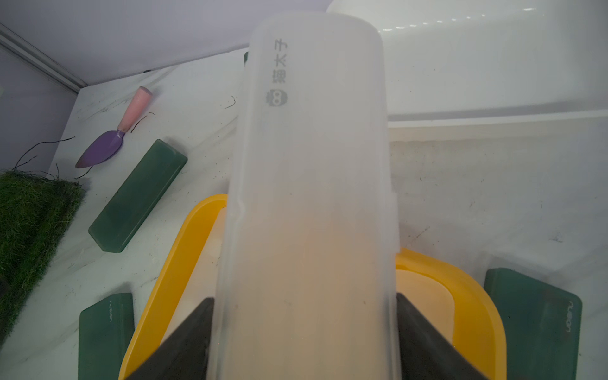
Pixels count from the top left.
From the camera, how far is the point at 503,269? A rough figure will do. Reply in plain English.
About 234 millimetres from the camera.
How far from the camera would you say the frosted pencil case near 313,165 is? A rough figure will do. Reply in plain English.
Estimated at 100 millimetres.
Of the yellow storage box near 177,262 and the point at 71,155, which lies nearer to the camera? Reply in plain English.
Closer: the yellow storage box near 177,262
